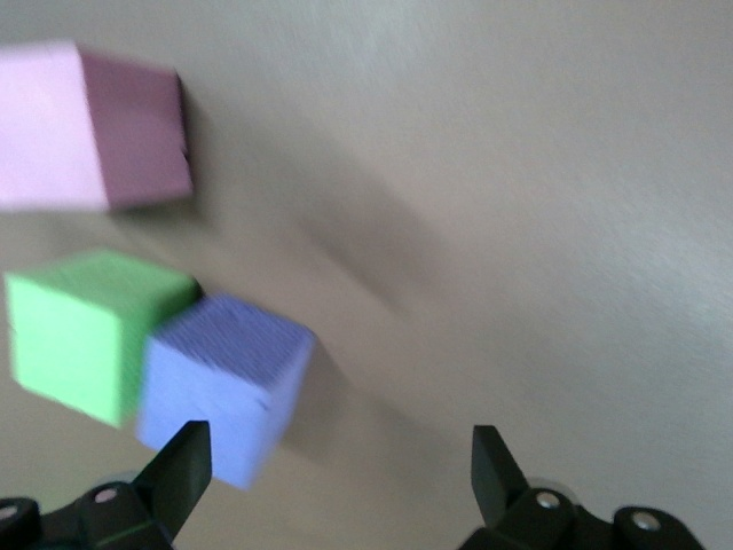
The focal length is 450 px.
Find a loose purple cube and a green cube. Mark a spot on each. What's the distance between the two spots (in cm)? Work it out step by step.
Loose purple cube: at (226, 384), depth ~ 19.5 cm
Green cube: at (86, 332), depth ~ 20.2 cm
Gap across the image ~ 7.0 cm
Depth gap = 20.2 - 19.5 = 0.7 cm
Total distance = sqrt(gap across the image**2 + depth gap**2) = sqrt(7.0**2 + 0.7**2) = 7.0 cm
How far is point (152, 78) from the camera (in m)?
0.205
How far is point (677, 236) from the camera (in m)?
0.198
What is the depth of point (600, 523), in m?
0.103
